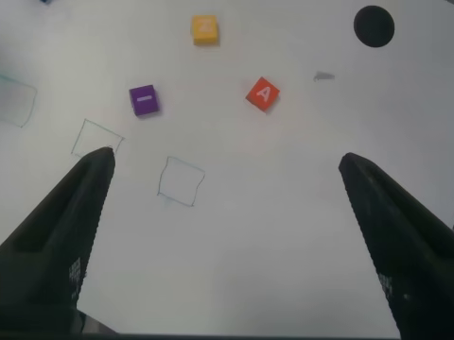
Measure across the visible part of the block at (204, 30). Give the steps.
Physical size ≈ 3.0 cm
Opposite edges: (192, 30), (217, 30)
Size in pixels = 217 - 192 = 25 px
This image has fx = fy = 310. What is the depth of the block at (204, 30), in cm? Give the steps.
Depth = focal length * physical size / size in pixels = 310 * 3.0 / 25 = 37.2 cm
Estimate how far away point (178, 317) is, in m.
0.371
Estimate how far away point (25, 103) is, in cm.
36.8
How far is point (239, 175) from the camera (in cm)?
38.8
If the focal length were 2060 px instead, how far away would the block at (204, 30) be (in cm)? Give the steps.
Depth = focal length * physical size / size in pixels = 2060 * 3.0 / 25 = 247.2 cm
